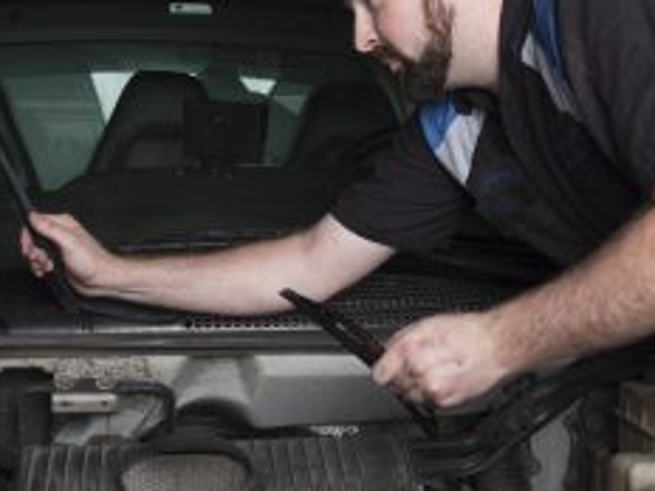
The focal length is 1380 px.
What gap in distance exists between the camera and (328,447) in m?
1.95

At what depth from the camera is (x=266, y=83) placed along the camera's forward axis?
3000mm

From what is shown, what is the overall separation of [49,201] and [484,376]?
100 centimetres

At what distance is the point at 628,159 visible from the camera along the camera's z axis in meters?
1.74

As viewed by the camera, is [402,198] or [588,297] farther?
[402,198]

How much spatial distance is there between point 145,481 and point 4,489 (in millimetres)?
272

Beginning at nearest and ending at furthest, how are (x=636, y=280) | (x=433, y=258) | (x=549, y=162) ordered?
(x=636, y=280), (x=549, y=162), (x=433, y=258)

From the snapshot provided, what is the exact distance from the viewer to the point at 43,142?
3.04 meters

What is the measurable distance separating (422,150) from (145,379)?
1.99 ft

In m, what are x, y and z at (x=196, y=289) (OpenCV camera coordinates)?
(-0.21, 0.07, 2.25)

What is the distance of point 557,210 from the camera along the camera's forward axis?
212cm

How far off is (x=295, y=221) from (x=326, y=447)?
26.3 inches

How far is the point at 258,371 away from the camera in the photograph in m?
2.17

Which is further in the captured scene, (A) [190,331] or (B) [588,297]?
(A) [190,331]

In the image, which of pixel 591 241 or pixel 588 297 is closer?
pixel 588 297

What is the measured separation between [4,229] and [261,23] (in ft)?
2.97

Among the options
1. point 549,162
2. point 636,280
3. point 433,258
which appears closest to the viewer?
point 636,280

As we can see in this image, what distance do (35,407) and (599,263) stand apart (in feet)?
3.03

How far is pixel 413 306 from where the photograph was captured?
2.27 metres

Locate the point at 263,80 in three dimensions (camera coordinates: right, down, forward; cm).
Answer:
(-14, -36, 300)

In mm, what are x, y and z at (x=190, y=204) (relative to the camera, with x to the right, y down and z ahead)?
(-247, -75, 2511)

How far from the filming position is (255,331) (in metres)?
2.20

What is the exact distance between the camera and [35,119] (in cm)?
307
